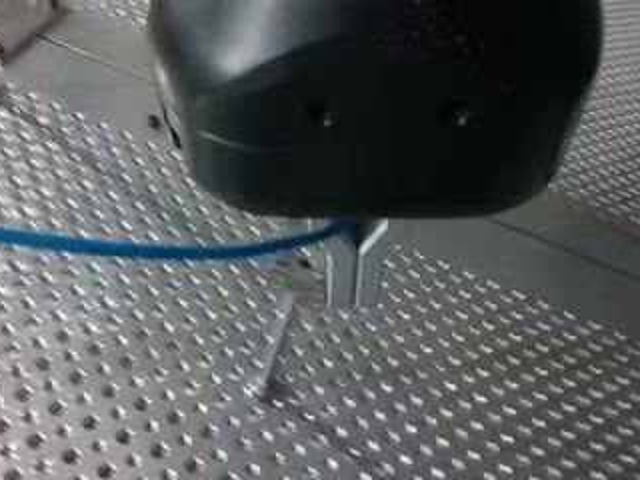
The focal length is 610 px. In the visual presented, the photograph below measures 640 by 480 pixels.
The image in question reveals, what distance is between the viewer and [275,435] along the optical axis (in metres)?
0.346

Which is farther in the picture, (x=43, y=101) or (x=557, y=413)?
(x=43, y=101)

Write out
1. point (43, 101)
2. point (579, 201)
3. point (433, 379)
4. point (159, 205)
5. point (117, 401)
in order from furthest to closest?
point (579, 201) → point (43, 101) → point (159, 205) → point (433, 379) → point (117, 401)

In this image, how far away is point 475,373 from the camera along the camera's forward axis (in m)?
0.408

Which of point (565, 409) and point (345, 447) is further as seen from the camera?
point (565, 409)

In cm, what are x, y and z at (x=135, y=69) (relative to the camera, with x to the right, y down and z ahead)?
(-15.8, -14.6, 52.2)

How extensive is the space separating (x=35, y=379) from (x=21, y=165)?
0.168 metres

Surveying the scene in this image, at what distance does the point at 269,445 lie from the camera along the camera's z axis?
34.2 cm

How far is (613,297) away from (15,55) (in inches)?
20.40

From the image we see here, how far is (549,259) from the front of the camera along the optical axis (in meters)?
0.497

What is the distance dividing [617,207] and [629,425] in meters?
0.225

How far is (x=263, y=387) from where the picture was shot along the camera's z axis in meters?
0.358

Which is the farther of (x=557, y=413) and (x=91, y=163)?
(x=91, y=163)

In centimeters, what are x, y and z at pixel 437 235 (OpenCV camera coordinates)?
(9.3, -0.4, 48.4)

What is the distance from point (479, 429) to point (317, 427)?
0.347 feet

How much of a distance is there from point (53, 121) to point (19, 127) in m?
0.024

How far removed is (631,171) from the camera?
0.605 metres

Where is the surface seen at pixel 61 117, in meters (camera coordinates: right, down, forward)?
(-0.199, -0.094, 0.467)

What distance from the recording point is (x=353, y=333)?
40.8 centimetres

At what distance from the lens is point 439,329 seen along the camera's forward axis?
42.4 cm

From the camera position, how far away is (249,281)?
412mm

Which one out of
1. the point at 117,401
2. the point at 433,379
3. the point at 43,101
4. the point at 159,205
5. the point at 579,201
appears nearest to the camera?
the point at 117,401

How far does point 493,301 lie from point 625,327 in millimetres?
107
